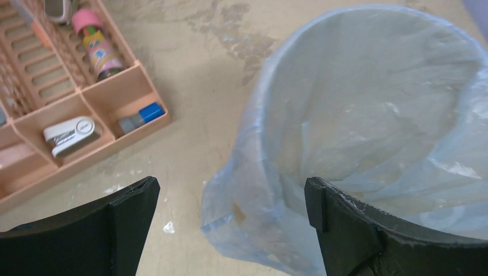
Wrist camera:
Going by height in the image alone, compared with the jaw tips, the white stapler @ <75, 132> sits higher.
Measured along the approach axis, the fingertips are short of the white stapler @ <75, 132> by 15.0 centimeters.
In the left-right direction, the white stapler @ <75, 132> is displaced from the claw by 22.4 centimeters to the left.
